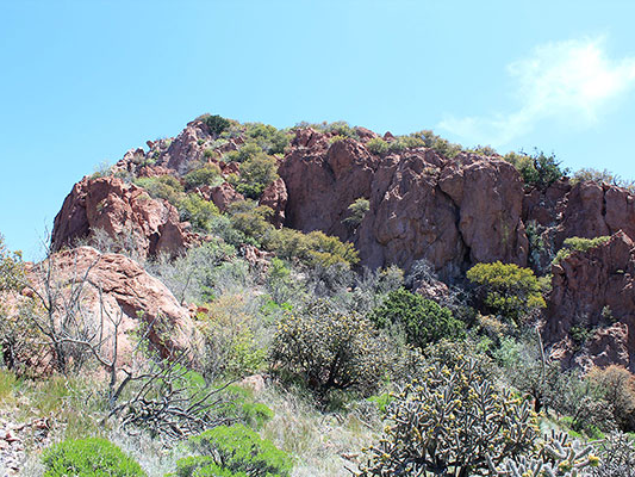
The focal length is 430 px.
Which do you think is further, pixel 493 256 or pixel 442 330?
pixel 493 256

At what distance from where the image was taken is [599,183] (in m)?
24.2

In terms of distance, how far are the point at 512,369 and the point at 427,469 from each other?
34.8ft

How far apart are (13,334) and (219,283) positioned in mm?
9702

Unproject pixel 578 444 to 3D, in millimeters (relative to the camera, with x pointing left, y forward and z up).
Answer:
(-1949, 3160, -1535)

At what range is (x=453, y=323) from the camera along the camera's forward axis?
15544mm

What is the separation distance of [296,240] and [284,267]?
3.25 m

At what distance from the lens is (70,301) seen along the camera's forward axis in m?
6.94

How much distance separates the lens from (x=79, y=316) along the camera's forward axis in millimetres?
7491

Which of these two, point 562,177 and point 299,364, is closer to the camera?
point 299,364

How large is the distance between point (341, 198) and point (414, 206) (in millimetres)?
5922

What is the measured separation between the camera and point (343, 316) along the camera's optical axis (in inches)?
369

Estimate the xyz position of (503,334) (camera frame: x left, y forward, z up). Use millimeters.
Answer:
(-8340, 19038, -4301)

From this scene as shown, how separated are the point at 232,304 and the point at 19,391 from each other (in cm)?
608

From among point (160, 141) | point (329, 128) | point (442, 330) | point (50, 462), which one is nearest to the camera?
point (50, 462)

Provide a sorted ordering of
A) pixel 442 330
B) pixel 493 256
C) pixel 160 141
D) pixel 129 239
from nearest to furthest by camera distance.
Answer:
1. pixel 442 330
2. pixel 129 239
3. pixel 493 256
4. pixel 160 141

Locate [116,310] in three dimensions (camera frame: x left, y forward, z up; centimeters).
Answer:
(380, 815, -136)

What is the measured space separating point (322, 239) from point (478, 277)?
8.97 metres

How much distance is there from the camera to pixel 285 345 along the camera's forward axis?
933 cm

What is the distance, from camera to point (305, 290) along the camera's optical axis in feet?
69.3

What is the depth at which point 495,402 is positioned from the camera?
442 cm

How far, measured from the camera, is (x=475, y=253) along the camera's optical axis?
76.7ft
